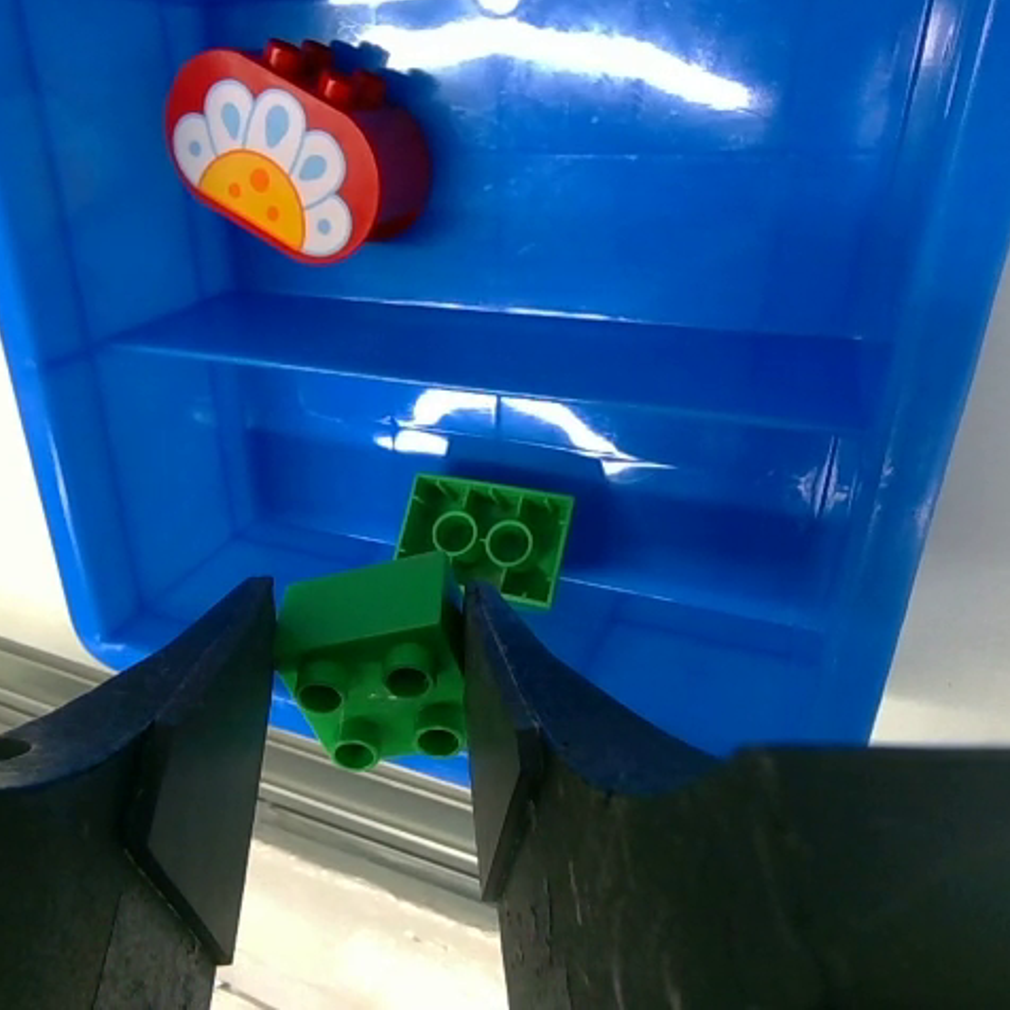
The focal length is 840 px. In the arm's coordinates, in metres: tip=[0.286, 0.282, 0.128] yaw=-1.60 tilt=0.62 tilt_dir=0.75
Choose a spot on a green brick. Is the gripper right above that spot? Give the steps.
Green brick: at (501, 533)
Where the gripper would land: (367, 601)
Offset right in the image ≈ -0.004 m
Offset up in the image ≈ -0.026 m, after correcting for the viewing angle (in raw pixels, the point is above the landing spot)
Image right, in the arm's axes = (cos(yaw), sin(yaw)) = (cos(-1.60), sin(-1.60)) = (-0.029, -1.000)
Image up, in the arm's axes = (-sin(yaw), cos(yaw)) = (1.000, -0.029)
Move = offset right · image right + offset up · image up = -0.004 · (-0.029, -1.000) + (-0.026) · (1.000, -0.029) = (-0.026, 0.005) m
Goal = tip + move = (0.286, 0.282) + (-0.026, 0.005) = (0.260, 0.287) m
Length of the move = √((-0.026)² + 0.005²) = 0.026 m
Lined up (within 0.02 m)? 0.026 ≥ 0.02, so no
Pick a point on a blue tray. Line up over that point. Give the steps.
Blue tray: at (686, 293)
Where the gripper would land: (367, 601)
Offset right in the image ≈ 0.032 m
Offset up in the image ≈ 0.038 m
Image right, in the arm's axes = (cos(yaw), sin(yaw)) = (cos(-1.60), sin(-1.60)) = (-0.029, -1.000)
Image up, in the arm's axes = (-sin(yaw), cos(yaw)) = (1.000, -0.029)
Move = offset right · image right + offset up · image up = 0.032 · (-0.029, -1.000) + 0.038 · (1.000, -0.029) = (0.037, -0.033) m
Goal = tip + move = (0.286, 0.282) + (0.037, -0.033) = (0.323, 0.249) m
Length of the move = √(0.037² + (-0.033)²) = 0.050 m
Lined up already (within 0.02 m)? 0.050 ≥ 0.02, so no
